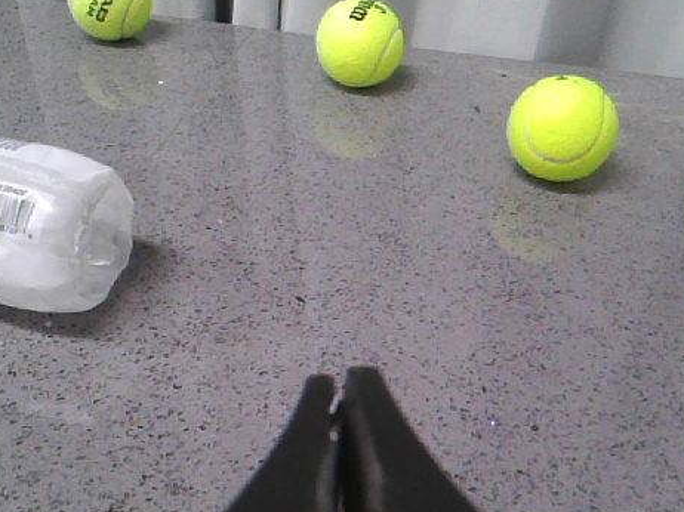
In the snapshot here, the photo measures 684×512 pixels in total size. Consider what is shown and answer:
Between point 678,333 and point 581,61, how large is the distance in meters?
0.370

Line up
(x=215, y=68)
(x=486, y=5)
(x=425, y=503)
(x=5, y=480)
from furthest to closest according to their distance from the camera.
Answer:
(x=486, y=5), (x=215, y=68), (x=5, y=480), (x=425, y=503)

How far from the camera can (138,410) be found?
1.002 feet

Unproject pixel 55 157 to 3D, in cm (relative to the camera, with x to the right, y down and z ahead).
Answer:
(-12.8, -4.4, 32.7)

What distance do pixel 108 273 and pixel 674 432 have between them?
26.2cm

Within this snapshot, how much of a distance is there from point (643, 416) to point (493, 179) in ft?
0.645

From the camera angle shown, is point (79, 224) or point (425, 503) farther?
point (79, 224)

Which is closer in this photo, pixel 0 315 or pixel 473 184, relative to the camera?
pixel 0 315

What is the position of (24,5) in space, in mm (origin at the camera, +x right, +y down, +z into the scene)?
(-294, -233, 672)

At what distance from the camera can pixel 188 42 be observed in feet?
2.063

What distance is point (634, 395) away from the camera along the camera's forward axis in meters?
0.331

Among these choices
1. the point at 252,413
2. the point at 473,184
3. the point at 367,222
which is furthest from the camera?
the point at 473,184

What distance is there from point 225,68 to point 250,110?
0.076 metres

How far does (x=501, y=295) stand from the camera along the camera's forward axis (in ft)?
1.249

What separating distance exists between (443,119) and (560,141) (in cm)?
11.9

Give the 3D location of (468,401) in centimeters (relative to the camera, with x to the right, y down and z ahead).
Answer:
(5.5, 6.3, 32.1)

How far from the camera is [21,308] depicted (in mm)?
325

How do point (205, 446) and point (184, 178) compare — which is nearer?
point (205, 446)

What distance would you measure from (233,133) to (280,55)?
0.146m

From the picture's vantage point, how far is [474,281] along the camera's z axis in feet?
1.274

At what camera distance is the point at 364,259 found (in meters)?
0.397

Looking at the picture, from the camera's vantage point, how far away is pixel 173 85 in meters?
0.557

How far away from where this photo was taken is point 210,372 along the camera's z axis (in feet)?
1.066
